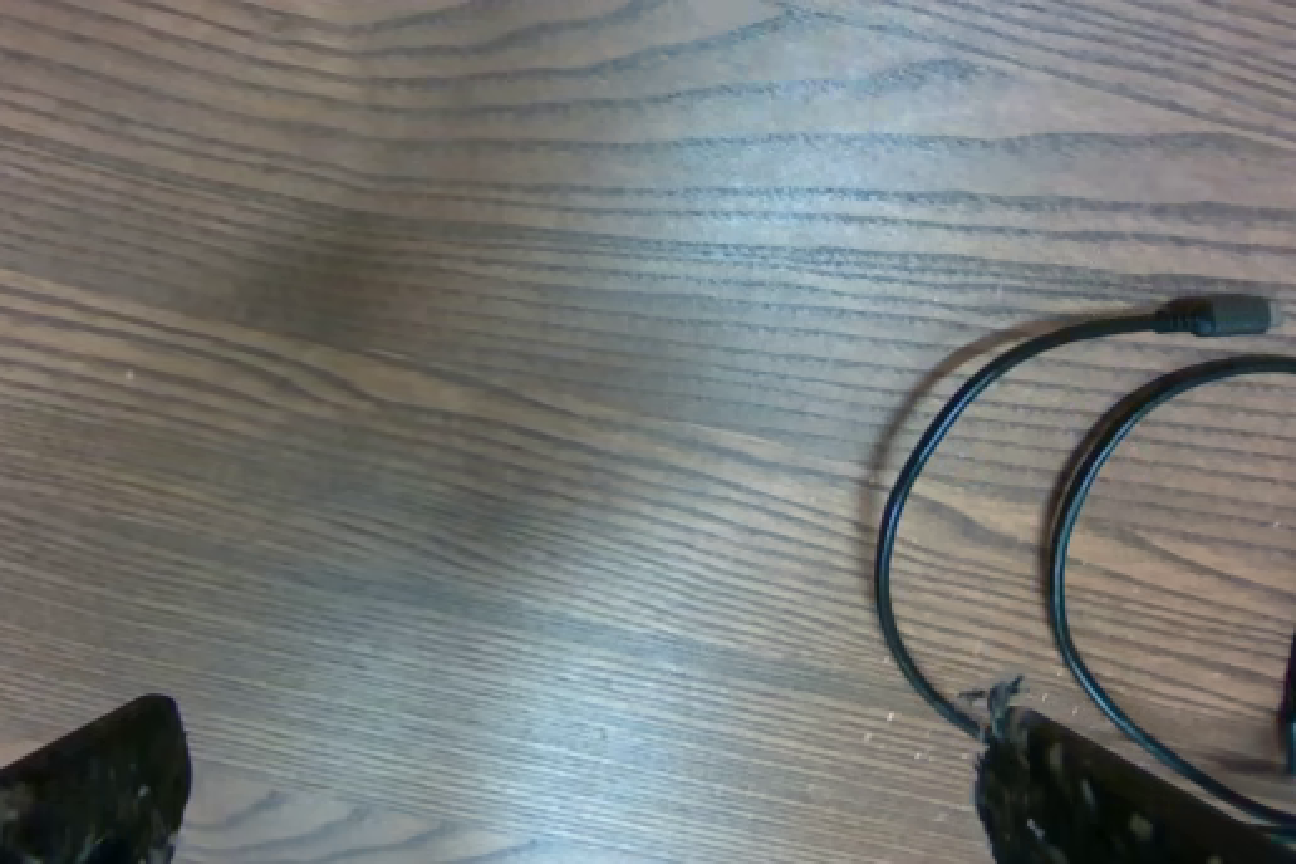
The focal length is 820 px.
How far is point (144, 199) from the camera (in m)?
0.235
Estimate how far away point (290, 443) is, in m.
0.256
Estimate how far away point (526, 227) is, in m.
0.239
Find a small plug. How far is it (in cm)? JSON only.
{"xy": [1209, 315], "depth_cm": 24.5}
